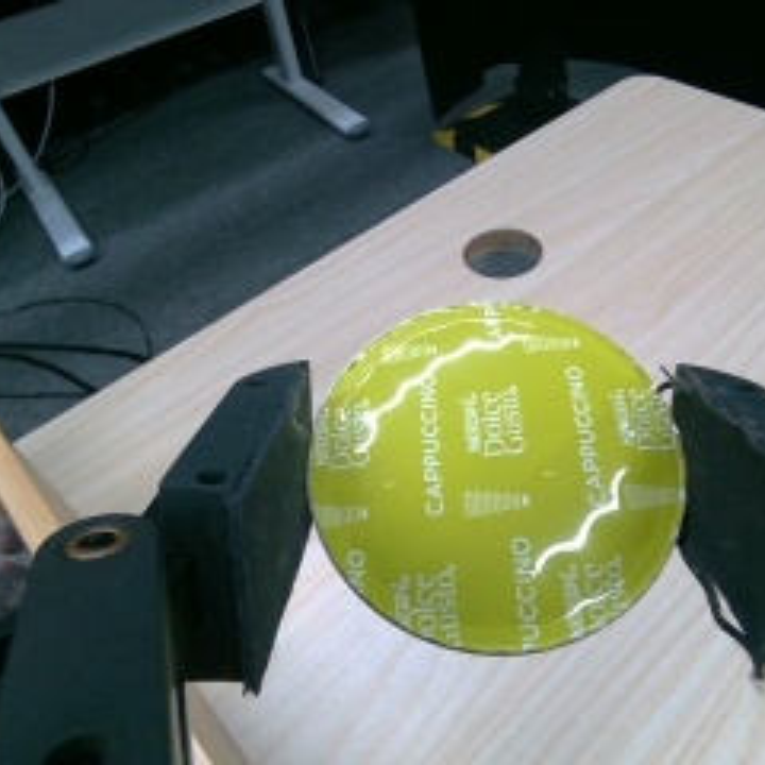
To fit around the green-lidded cappuccino capsule, the fingers should spread 45 mm.
